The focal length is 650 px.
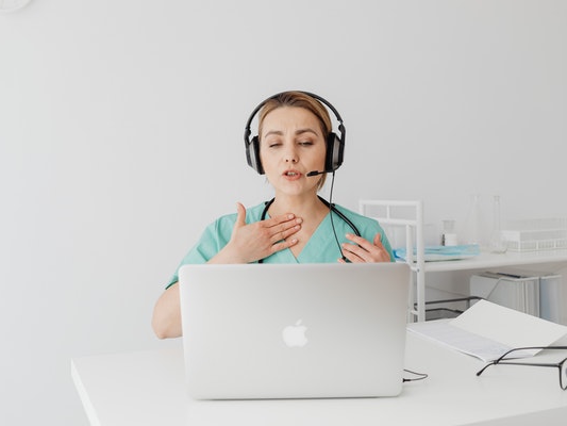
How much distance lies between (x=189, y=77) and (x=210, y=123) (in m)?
0.20

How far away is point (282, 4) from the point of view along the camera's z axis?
2.72 metres

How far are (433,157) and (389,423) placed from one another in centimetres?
220

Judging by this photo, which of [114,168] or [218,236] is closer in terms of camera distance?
[218,236]

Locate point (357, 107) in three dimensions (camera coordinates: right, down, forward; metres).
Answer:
(0.33, -0.47, 2.89)

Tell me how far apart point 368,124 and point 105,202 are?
47.4 inches

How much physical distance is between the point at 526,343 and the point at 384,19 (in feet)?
6.30

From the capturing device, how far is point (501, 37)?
3199 millimetres

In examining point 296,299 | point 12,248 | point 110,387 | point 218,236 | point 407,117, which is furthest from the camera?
point 407,117

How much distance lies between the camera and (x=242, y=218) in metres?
1.50

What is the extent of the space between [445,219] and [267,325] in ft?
7.00

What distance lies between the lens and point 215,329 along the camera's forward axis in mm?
1037

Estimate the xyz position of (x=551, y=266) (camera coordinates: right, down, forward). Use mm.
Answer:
(1367, 274, 3277)

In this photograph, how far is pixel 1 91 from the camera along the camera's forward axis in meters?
2.30

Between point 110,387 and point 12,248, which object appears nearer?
point 110,387

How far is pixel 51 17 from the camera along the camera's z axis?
236 cm

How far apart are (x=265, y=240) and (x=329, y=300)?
1.58ft

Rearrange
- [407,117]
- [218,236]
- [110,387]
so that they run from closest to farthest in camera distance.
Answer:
[110,387]
[218,236]
[407,117]

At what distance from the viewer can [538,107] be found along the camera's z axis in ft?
10.8

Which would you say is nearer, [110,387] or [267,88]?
[110,387]

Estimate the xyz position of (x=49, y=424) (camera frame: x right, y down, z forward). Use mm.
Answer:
(-869, 785, 2408)

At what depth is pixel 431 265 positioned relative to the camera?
2.58m

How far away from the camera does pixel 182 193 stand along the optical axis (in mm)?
2581
